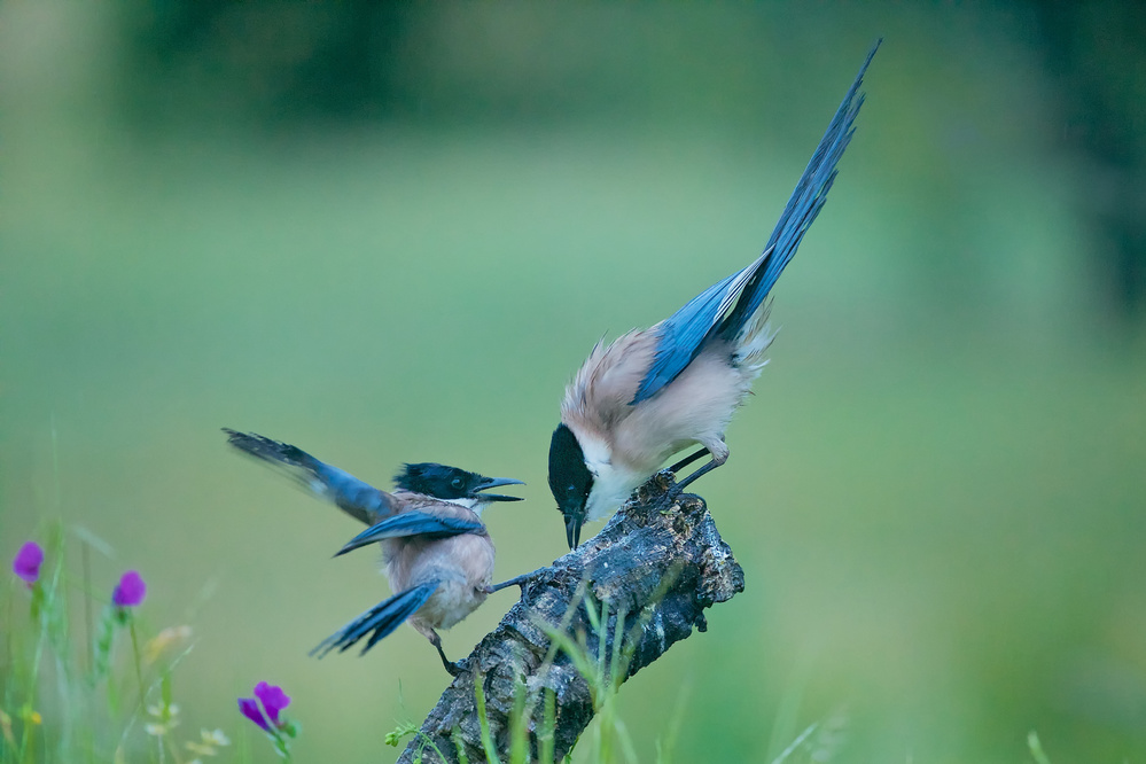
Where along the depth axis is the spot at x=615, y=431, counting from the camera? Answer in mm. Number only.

830

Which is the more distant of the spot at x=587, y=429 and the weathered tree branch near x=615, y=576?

spot at x=587, y=429

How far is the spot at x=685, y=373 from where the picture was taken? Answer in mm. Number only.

850

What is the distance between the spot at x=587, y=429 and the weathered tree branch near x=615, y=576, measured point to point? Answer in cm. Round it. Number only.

21

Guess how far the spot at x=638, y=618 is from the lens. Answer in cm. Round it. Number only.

64

